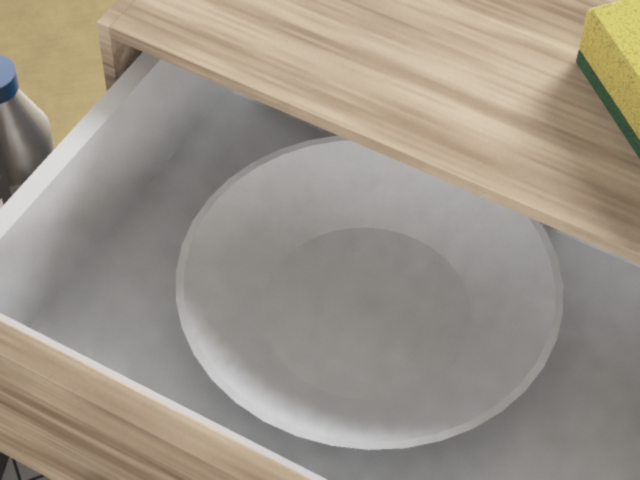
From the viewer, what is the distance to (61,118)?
2132 mm

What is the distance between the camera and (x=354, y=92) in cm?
49.8

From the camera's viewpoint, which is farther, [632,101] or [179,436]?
[632,101]

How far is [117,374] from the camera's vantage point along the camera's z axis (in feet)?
1.471

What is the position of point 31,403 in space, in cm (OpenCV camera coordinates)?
(-9.3, 5.3, 44.9)

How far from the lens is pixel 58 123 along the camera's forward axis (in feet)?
6.972

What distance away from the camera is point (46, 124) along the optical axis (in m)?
0.868

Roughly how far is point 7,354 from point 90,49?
1.838m

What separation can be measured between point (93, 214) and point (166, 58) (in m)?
0.070

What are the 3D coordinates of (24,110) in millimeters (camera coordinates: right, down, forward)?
(-179, -78, 846)

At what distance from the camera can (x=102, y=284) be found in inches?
21.30

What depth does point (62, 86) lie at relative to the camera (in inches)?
85.53

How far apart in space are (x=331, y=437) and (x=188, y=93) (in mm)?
169

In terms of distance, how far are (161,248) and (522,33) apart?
6.41 inches

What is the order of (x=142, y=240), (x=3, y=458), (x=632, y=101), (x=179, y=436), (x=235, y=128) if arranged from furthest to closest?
(x=3, y=458) → (x=235, y=128) → (x=142, y=240) → (x=632, y=101) → (x=179, y=436)

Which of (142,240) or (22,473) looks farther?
(22,473)

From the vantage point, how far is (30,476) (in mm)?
862

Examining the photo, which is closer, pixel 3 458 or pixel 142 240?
pixel 142 240

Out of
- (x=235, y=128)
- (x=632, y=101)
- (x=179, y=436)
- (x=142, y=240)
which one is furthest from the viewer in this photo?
(x=235, y=128)

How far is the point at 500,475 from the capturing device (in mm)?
494

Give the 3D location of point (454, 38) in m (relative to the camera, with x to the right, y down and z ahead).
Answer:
(0.050, -0.074, 0.516)

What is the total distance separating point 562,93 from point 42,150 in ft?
1.456

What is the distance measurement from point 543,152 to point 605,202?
2.9cm
